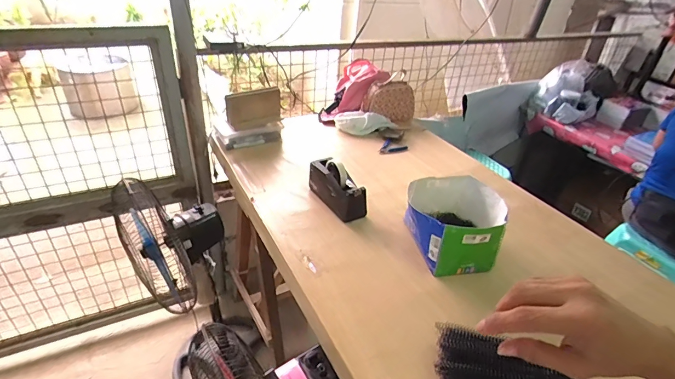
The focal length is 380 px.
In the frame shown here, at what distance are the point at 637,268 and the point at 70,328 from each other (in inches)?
89.97

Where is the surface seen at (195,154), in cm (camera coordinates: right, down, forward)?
(-57.7, -14.3, 155.3)

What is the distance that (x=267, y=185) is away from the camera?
123.5cm

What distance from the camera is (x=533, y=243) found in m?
1.132

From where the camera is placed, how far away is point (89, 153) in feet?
4.585

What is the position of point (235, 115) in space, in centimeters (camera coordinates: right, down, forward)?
(-38.9, -28.3, 145.6)

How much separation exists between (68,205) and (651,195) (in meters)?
2.453

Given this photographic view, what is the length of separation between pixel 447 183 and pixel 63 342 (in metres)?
1.925

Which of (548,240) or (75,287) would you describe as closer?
(548,240)

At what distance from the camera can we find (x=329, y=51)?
170.5cm

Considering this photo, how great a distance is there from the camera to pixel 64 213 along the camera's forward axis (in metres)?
1.452

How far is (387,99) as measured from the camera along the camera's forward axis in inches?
67.57

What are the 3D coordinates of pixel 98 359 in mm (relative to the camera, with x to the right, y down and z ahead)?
(-1101, 781, 1762)

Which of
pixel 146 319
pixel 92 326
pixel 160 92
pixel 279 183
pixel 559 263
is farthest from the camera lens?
pixel 146 319

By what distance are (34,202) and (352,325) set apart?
1.312 metres

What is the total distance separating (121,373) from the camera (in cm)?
166.6

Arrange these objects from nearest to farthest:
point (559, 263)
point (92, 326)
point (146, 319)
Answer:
point (559, 263) < point (92, 326) < point (146, 319)

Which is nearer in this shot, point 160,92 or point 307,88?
point 160,92

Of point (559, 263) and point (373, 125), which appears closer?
point (559, 263)

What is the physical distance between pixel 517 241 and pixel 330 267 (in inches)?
23.65

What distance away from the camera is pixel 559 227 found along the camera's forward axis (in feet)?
3.782

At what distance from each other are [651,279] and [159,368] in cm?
179.4

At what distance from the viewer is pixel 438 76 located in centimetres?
231.6
